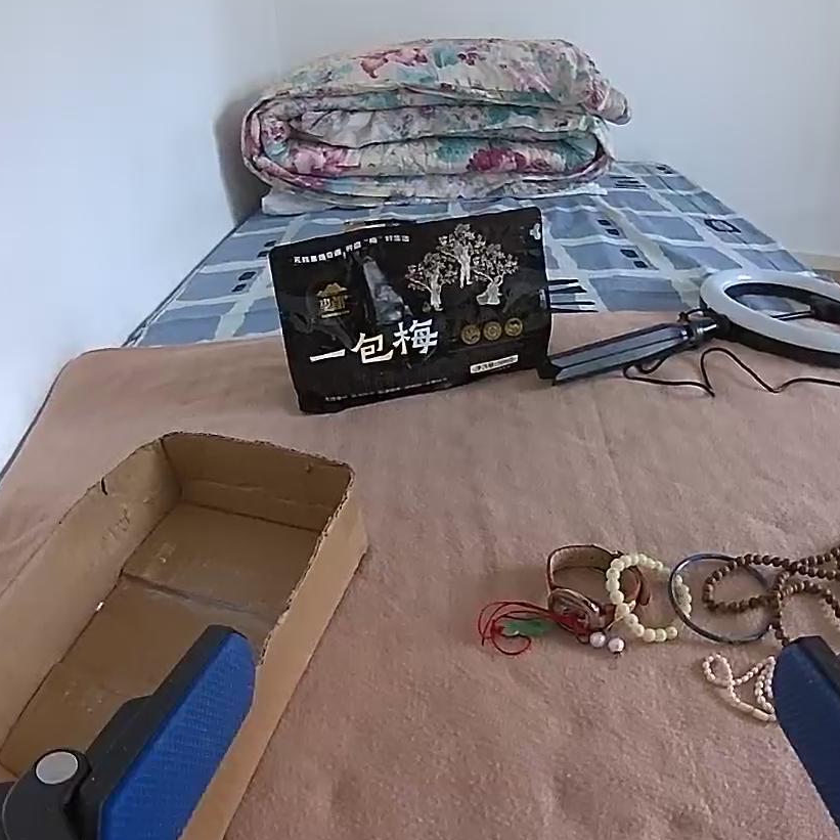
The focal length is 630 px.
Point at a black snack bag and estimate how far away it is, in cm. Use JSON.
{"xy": [417, 319], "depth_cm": 52.7}
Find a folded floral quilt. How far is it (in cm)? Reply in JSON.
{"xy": [433, 120], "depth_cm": 106.6}
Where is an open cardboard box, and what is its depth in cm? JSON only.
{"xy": [177, 570], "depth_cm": 36.8}
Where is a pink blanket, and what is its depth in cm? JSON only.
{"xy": [504, 836], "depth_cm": 25.2}
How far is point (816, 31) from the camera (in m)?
1.331
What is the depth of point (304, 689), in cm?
31.5
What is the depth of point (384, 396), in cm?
54.6
